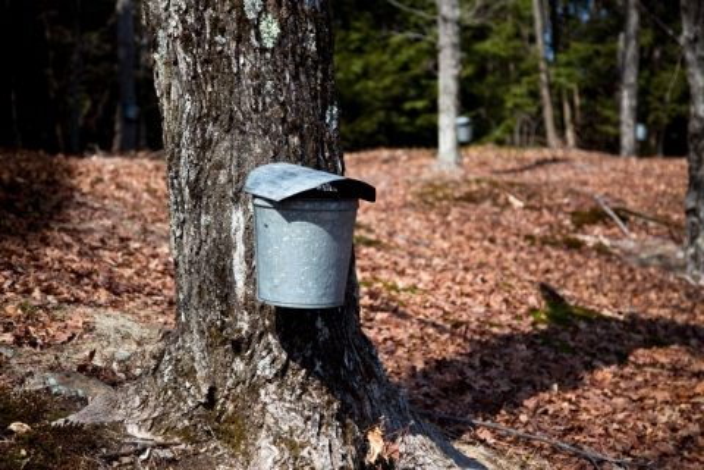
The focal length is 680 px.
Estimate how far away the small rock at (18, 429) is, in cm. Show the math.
Opposite edges: (9, 424), (30, 431)
Physical size: about 9.5 cm
Apparent size = sqrt((30 - 9)^2 + (431 - 424)^2) = 22 px
Distance = focal length * physical size / apparent size = 680 * 9.5 / 22 = 293.6 cm
